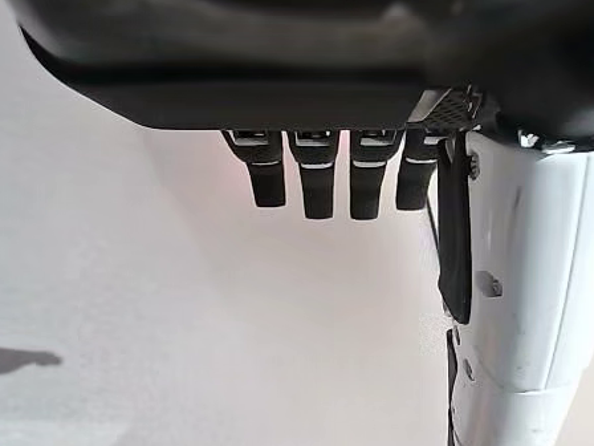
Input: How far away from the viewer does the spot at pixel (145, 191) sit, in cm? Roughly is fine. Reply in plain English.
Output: Approximately 53 cm.
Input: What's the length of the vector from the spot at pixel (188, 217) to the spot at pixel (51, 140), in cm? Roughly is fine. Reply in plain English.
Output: I get 16 cm.
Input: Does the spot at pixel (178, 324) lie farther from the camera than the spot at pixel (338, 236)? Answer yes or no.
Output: no
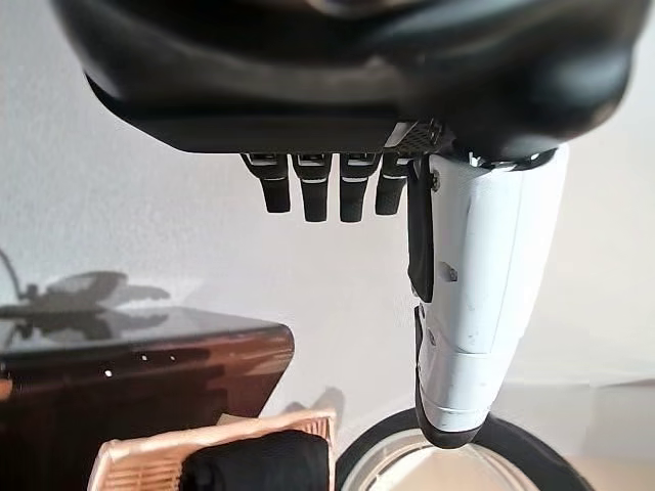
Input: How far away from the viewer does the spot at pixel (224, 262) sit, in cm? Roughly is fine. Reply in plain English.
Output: Approximately 50 cm.
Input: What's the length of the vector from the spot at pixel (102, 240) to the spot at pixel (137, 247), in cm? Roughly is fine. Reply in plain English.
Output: I get 4 cm.
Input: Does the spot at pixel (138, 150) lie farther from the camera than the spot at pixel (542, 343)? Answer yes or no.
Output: no
